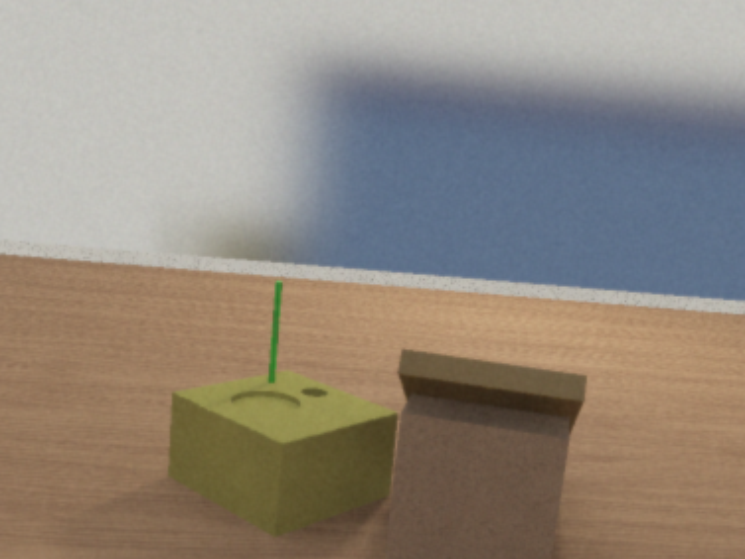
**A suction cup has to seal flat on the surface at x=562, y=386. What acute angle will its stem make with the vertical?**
60 deg

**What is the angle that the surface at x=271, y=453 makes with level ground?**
90 deg

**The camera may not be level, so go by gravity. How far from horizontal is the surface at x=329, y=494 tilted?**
90 deg

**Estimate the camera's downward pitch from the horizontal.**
10 deg

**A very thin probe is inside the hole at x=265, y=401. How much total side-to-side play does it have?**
42mm

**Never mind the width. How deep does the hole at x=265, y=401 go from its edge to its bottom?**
4mm

